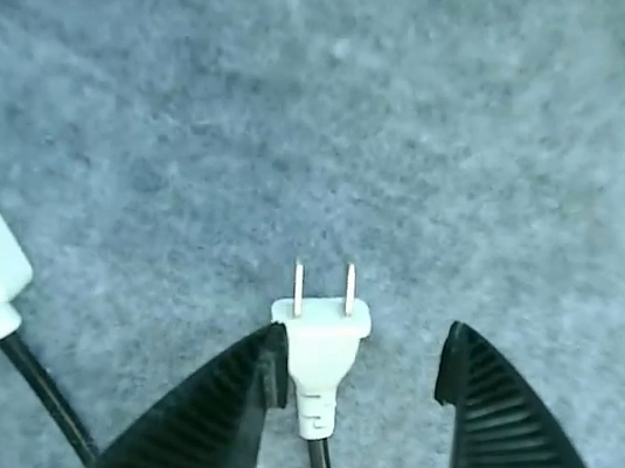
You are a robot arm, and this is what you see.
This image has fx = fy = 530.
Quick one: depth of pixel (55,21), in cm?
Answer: 11.6cm
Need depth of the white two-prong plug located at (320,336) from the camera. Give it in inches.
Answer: 4.8in
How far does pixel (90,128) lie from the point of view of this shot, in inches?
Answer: 4.8in
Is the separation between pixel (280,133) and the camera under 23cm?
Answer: yes
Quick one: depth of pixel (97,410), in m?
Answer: 0.141m
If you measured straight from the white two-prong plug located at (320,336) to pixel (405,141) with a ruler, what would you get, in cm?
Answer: 5.1cm
